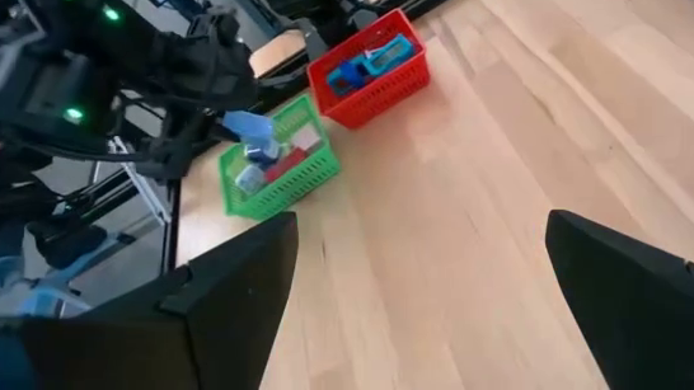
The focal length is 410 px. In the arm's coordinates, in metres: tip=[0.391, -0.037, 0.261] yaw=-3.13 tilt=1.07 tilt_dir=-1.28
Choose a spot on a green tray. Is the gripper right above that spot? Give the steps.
Green tray: at (256, 206)
Spot straight below the gripper: (569, 380)
Offset right in the image ≈ -0.305 m
Offset up in the image ≈ 0.205 m
Image right, in the arm's axes = (cos(yaw), sin(yaw)) = (cos(-3.13), sin(-3.13)) = (-1.000, -0.012)
Image up, in the arm's axes = (-sin(yaw), cos(yaw)) = (0.012, -1.000)
Move = offset right × image right + offset up × image up = -0.305 × (-1.000, -0.012) + 0.205 × (0.012, -1.000) = (0.307, -0.201) m
Target = tip + move = (0.391, -0.037) + (0.307, -0.201) = (0.698, -0.238) m
Distance to move = √(0.307² + (-0.201)²) = 0.367 m
Lined up (within 0.02 m)? 0.367 ≥ 0.02, so no
